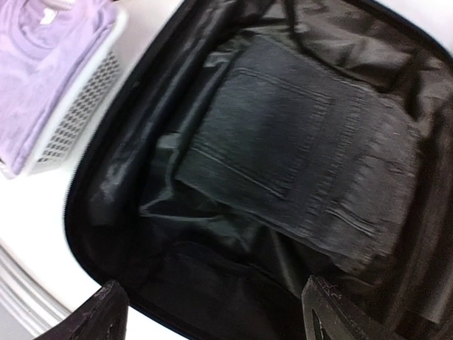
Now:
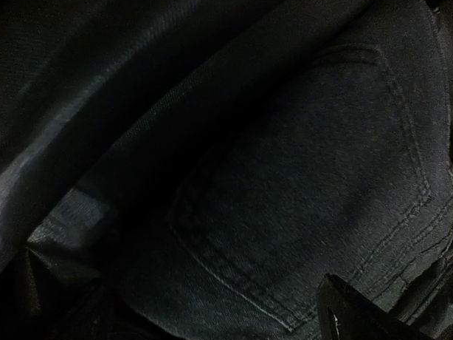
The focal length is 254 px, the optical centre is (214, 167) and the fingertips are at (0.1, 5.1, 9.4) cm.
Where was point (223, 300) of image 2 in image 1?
[221, 171]
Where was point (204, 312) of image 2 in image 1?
[216, 179]
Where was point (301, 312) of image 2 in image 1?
[279, 181]
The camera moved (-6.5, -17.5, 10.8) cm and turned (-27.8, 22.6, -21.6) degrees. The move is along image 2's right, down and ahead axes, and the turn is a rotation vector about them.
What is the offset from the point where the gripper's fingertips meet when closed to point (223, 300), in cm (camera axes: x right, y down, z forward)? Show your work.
Match in image 1: (221, 171)
Lens distortion: large, but it has little effect on this depth
Without the rotation = (221, 171) rotated by (27.8, -22.6, 21.6) degrees = (136, 16)
Disparity in y = 16 - 300 = -284 px
Pixels from centre = 16 - 167 = -151 px
Depth = (focal length × move down - pixels from centre × move ahead) / disparity = (254 × (-17.5) - (-151) × 10.8) / (-284) = (-4445 - (-1630.8)) / (-284) = -2814.2 / (-284) = 9.9 cm
Right of the camera ≈ 0.4 cm
Down from the camera ≈ 5.7 cm
From the fingertips = (right, down, depth) - fingertips = (0.4, 5.7, 9.9) - (0.1, 5.1, 9.4) = (0.3, 0.6, 0.5) cm
Between the fingers? yes
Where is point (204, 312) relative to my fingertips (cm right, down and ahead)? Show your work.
Match in image 1: (216, 179)
Lens distortion: large, but it has little effect on this depth
Without the rotation = (216, 179) rotated by (27.8, -22.6, 21.6) degrees = (127, 23)
Disparity in y = 23 - 312 = -289 px
Pixels from centre = 23 - 167 = -144 px
Depth = (focal length × move down - pixels from centre × move ahead) / disparity = (254 × (-17.5) - (-144) × 10.8) / (-289) = (-4445 - (-1555.2)) / (-289) = -2889.8 / (-289) = 10.0 cm
Right of the camera ≈ -0.4 cm
Down from the camera ≈ 6.4 cm
From the fingertips = (right, down, depth) - fingertips = (-0.4, 6.4, 10.0) - (0.1, 5.1, 9.4) = (-0.5, 1.3, 0.6) cm
Between the fingers? maybe
